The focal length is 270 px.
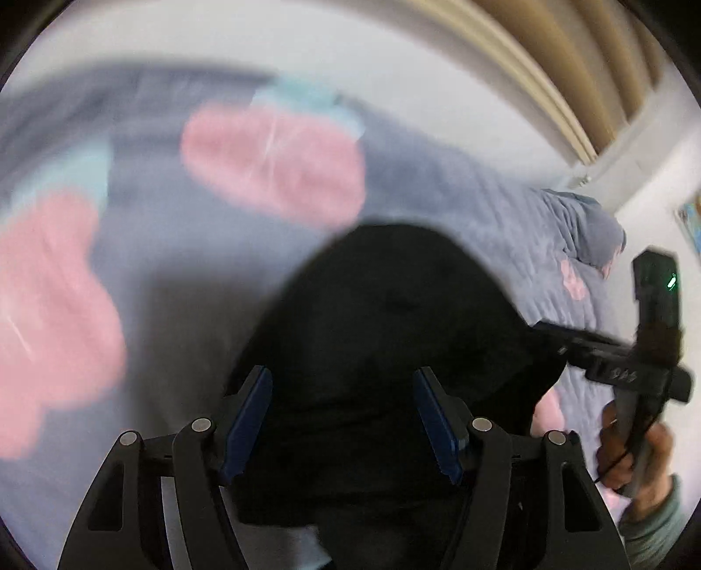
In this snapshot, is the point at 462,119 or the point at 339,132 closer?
the point at 339,132

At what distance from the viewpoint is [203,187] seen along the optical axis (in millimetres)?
203

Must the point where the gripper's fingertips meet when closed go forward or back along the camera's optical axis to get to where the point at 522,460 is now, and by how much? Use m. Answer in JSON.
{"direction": "back", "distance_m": 0.074}

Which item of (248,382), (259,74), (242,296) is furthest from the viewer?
(259,74)

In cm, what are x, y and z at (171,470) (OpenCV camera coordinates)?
(-5.3, 5.3, 5.8)

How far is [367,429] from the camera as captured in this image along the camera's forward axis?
0.484 feet

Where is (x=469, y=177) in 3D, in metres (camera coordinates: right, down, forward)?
(0.203, -0.197, 0.380)

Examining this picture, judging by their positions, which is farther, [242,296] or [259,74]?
[259,74]

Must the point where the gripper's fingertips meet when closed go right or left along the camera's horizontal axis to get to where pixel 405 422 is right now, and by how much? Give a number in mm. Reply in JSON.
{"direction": "right", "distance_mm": 37}

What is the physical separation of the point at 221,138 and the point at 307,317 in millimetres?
211

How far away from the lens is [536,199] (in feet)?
1.616

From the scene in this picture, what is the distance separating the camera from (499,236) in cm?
37.3

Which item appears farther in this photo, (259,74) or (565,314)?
(565,314)

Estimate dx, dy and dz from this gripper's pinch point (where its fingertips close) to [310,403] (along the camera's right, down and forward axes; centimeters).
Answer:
(-2.0, 2.7, 2.1)

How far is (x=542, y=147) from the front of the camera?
18.34 inches

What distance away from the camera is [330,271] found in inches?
7.76

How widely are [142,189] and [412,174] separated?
307 mm

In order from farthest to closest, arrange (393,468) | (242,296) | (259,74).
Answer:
(259,74)
(242,296)
(393,468)

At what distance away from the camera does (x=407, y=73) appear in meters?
0.319

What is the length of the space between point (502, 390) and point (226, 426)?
20.1 cm

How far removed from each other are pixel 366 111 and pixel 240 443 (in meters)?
0.437

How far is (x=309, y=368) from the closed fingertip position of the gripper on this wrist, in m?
0.038

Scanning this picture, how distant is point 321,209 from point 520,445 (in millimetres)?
244

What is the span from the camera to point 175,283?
16.2cm

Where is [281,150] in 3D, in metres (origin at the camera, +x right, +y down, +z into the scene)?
(-0.066, -0.154, 0.248)

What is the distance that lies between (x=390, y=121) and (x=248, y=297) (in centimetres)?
36.2

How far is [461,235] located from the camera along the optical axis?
32.6cm
